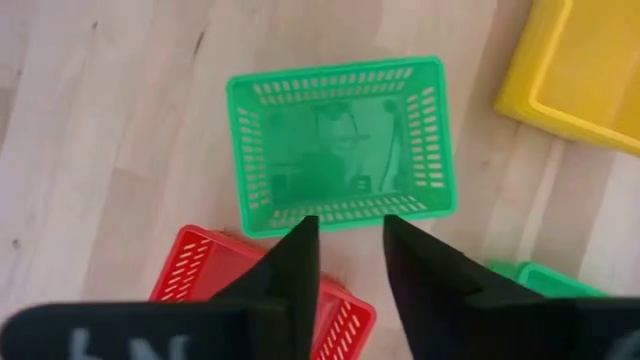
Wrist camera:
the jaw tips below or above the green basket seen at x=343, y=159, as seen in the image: below
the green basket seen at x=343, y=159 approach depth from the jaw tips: 170 mm
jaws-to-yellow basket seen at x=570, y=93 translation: 200 mm to the right / 29 mm up / 181 mm forward
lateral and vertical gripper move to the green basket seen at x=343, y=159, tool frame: 10 mm to the right / 25 mm down
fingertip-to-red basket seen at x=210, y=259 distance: 196 mm
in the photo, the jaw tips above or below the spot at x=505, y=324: above
